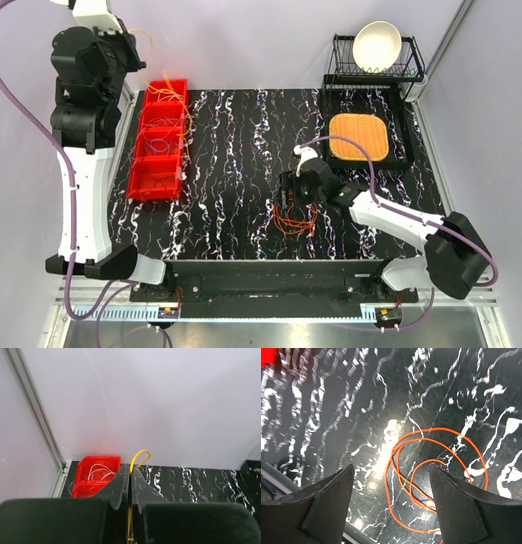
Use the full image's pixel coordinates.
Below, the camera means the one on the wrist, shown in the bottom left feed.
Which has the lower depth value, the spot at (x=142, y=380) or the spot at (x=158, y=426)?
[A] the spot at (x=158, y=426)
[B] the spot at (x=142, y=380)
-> [B] the spot at (x=142, y=380)
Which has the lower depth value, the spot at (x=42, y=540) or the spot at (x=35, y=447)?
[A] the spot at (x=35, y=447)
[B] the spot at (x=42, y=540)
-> [B] the spot at (x=42, y=540)
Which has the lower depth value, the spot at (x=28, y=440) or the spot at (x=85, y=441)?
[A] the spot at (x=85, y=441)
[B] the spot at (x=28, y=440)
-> [B] the spot at (x=28, y=440)
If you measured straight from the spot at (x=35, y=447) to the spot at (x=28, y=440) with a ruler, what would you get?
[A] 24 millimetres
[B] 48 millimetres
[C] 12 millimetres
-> [B] 48 millimetres
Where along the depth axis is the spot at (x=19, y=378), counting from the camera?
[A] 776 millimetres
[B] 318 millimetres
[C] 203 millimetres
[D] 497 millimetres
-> [D] 497 millimetres
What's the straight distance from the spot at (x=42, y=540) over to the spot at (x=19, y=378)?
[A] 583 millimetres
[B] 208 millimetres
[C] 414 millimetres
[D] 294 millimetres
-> [A] 583 millimetres
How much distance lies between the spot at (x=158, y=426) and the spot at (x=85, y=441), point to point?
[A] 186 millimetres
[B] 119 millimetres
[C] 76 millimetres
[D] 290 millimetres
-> [D] 290 millimetres
